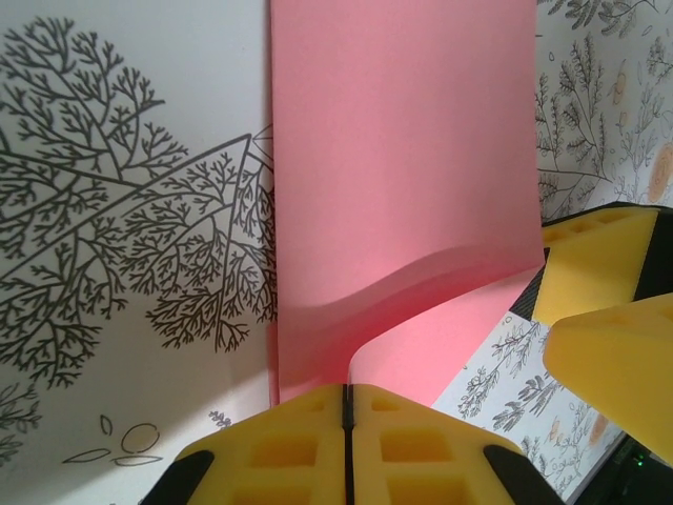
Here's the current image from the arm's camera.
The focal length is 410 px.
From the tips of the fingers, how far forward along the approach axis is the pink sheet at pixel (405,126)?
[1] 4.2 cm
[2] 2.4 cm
1
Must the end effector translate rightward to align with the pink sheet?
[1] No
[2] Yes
2
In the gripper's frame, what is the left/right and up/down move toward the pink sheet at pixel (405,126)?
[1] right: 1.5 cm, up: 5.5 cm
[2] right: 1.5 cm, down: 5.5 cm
1
